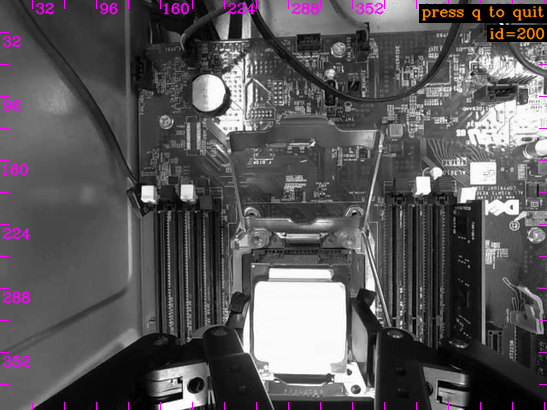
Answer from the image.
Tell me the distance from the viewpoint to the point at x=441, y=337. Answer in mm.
174
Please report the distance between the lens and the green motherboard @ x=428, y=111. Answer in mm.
175
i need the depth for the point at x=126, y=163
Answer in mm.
172
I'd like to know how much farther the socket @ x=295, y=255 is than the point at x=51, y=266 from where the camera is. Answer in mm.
43
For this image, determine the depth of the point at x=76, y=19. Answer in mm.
138
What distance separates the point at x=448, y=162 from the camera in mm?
175
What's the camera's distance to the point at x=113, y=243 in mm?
165
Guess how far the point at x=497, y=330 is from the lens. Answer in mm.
165
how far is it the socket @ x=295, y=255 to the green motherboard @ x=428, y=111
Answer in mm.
103
